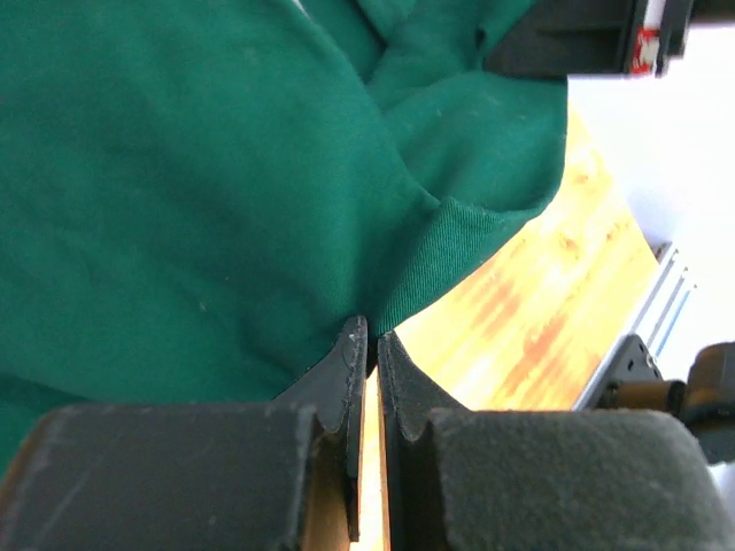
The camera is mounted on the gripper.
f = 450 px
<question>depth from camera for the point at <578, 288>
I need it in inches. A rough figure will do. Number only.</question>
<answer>18</answer>
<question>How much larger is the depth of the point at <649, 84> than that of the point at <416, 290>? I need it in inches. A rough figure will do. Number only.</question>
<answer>16</answer>
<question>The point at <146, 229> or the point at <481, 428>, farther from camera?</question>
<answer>point at <146, 229></answer>
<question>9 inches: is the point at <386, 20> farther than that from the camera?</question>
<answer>Yep.</answer>
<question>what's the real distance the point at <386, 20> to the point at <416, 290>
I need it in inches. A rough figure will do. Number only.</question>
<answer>10</answer>
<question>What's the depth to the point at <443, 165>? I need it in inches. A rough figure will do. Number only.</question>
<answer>9</answer>
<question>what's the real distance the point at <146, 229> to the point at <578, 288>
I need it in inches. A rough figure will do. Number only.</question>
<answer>16</answer>
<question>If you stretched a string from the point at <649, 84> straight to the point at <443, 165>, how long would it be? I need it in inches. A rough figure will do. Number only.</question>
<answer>19</answer>
